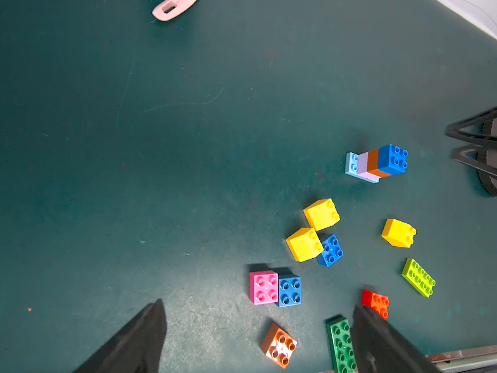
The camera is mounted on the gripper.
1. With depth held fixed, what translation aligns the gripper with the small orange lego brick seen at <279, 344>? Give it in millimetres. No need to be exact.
right 24 millimetres, then down 184 millimetres
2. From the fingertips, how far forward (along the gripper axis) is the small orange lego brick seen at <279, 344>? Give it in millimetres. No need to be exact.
approx. 100 millimetres
